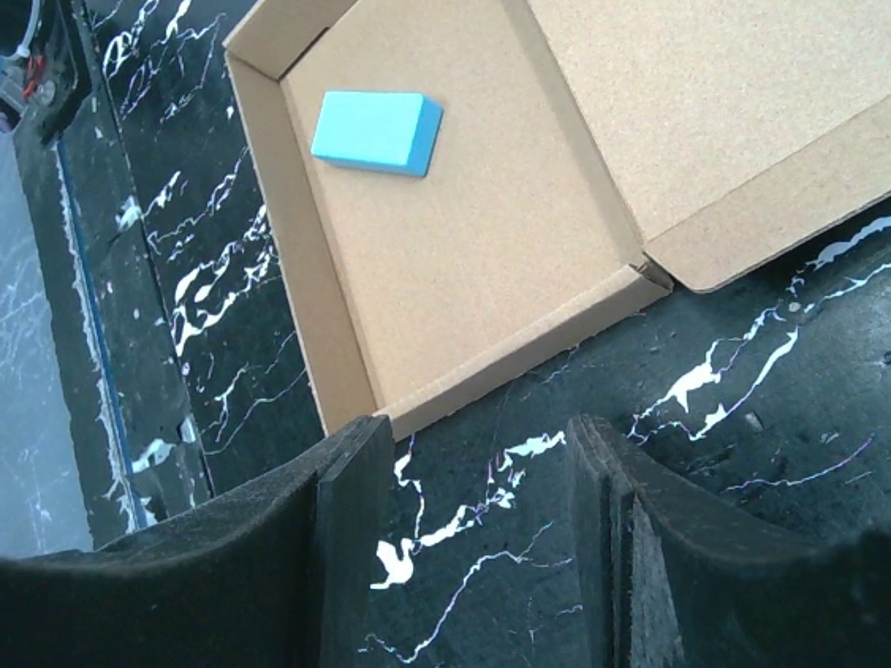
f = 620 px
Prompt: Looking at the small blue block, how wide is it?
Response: 3.2 centimetres

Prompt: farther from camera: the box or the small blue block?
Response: The small blue block

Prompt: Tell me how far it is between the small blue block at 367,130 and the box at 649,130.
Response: 13.1 centimetres

